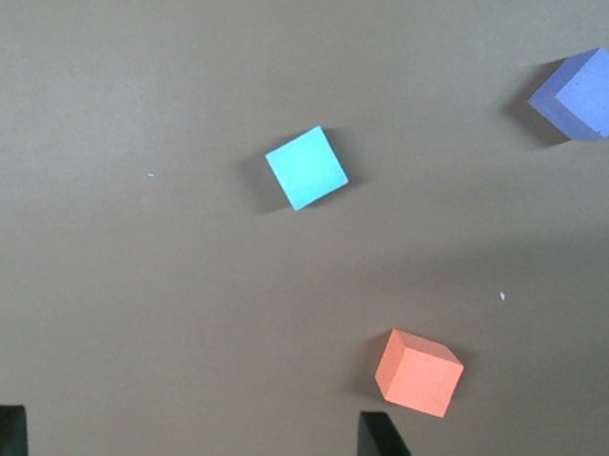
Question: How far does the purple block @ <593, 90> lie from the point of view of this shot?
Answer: Looking through the camera, the purple block @ <593, 90> is about 511mm away.

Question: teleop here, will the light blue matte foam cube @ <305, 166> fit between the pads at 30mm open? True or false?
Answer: False

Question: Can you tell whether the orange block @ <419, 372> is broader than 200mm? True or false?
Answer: False

